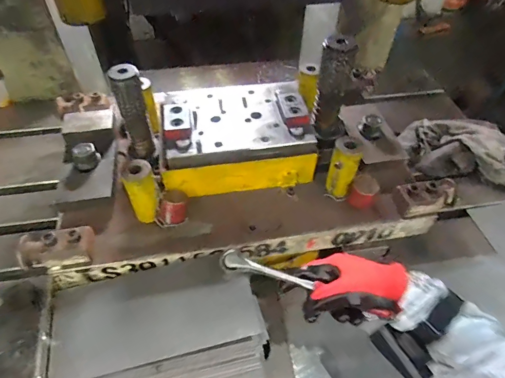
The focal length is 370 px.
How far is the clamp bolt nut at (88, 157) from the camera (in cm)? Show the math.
Opposite edges: (71, 156), (101, 157)
Actual size ≈ 4.8 cm
Size in the image = √((101 − 71)² + (157 − 156)²) = 30 px
Distance = focal length × actual size / size in the image = 370 × 4.8 / 30 = 59.2 cm
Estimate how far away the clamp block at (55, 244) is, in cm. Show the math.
Opposite edges: (16, 252), (93, 243)
Actual size ≈ 10.4 cm
Size in the image = √((93 − 16)² + (252 − 243)²) = 78 px
Distance = focal length × actual size / size in the image = 370 × 10.4 / 78 = 49.3 cm
